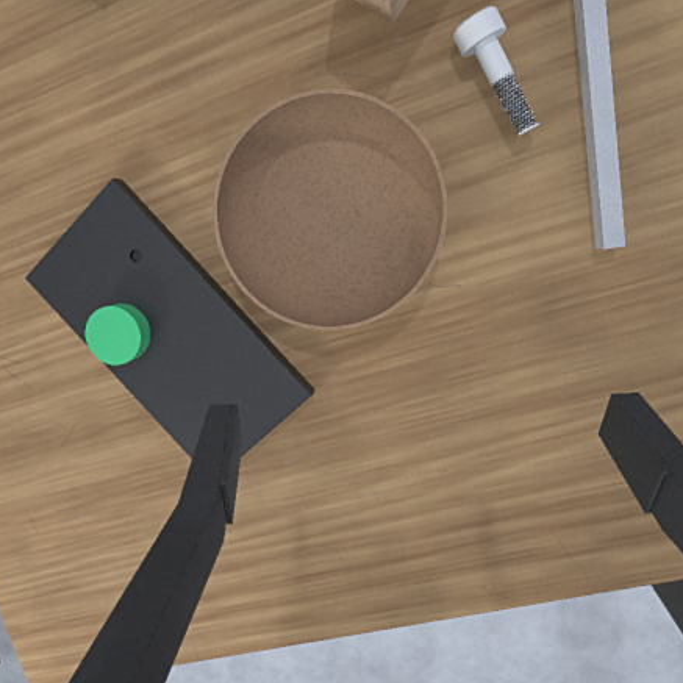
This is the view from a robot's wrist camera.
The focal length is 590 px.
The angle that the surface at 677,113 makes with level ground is 0 degrees.
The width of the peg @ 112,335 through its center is 2.9 cm.
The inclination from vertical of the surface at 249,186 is 40 degrees.
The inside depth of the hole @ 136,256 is 0.3 cm.
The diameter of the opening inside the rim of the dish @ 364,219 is 9.5 cm.
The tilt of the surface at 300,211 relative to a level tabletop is 0 degrees.
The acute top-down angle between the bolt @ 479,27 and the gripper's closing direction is 62 degrees.
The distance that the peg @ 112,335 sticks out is 1.1 cm.
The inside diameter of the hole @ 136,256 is 0.6 cm.
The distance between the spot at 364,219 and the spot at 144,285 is 11.1 cm.
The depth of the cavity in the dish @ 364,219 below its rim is 2.5 cm.
